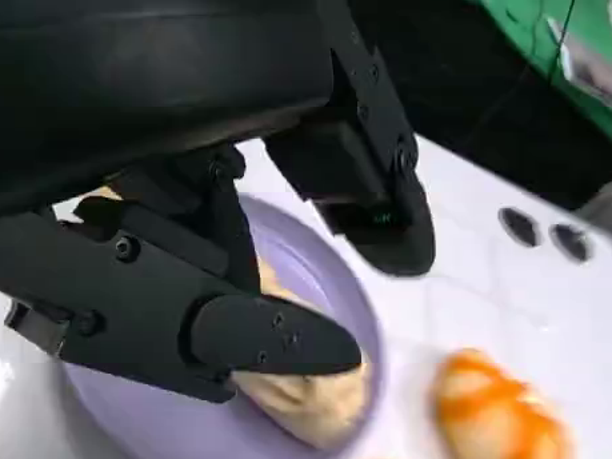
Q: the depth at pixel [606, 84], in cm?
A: 79.3 cm.
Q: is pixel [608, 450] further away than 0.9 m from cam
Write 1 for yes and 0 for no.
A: 0
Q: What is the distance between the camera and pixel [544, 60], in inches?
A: 29.9 in.
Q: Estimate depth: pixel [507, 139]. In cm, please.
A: 81.6 cm.
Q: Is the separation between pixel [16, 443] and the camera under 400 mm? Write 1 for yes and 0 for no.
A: 1
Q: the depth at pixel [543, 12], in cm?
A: 88.8 cm.
